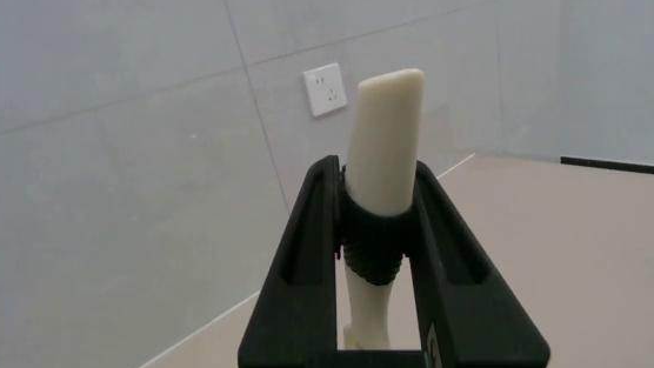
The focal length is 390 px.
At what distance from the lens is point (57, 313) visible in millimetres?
420

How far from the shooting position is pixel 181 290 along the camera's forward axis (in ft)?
1.641

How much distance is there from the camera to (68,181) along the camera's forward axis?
1.321 feet

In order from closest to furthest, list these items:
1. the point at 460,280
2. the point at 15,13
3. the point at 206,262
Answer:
the point at 460,280 < the point at 15,13 < the point at 206,262

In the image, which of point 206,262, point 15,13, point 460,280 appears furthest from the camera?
point 206,262

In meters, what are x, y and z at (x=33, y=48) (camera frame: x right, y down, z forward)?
(-0.269, -0.124, 0.367)

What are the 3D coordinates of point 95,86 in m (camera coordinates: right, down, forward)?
(-0.234, -0.099, 0.401)

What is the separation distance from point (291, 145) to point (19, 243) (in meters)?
0.323

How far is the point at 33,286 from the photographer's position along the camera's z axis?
1.320 ft

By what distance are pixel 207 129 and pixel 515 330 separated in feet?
1.517

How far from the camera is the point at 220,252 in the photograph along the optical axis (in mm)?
522

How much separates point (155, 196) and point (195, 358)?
0.210 metres

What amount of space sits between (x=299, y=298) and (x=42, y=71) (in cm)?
42.1

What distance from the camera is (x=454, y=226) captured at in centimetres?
8.1

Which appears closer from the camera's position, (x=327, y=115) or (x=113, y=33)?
(x=113, y=33)

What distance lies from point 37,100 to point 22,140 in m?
0.040

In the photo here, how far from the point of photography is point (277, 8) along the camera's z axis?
19.75 inches

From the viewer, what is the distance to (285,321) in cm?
6.3

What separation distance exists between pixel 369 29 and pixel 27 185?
0.478 m

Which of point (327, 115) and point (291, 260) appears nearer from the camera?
point (291, 260)

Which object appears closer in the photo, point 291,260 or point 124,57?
point 291,260

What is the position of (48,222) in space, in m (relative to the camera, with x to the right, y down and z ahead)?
(-0.282, 0.040, 0.399)

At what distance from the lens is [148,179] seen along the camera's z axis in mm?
449
